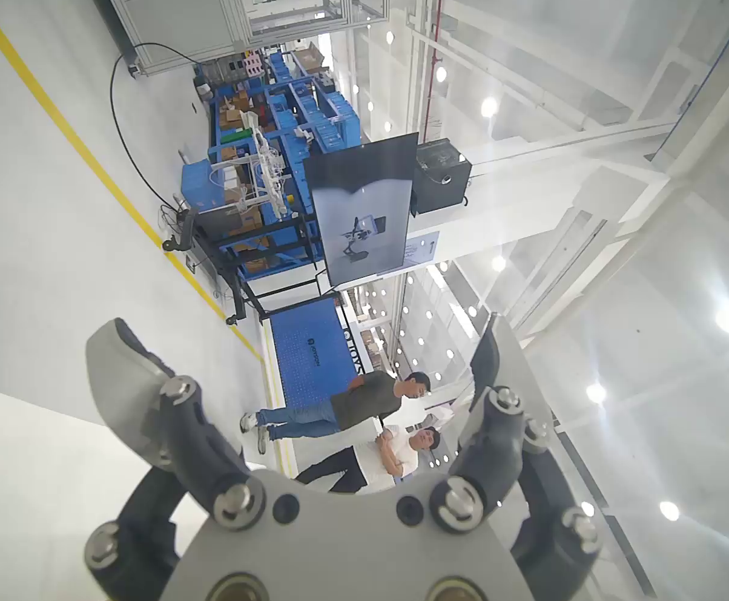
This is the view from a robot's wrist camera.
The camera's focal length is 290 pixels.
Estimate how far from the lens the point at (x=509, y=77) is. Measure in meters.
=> about 3.784 meters
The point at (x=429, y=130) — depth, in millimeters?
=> about 5117 millimeters
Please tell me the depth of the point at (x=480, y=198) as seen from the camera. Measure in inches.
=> about 125.9 inches
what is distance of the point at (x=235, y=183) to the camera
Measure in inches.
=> about 103.3 inches
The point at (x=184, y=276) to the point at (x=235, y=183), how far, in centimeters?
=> about 111.1 centimeters
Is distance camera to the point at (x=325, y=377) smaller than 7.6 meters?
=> yes
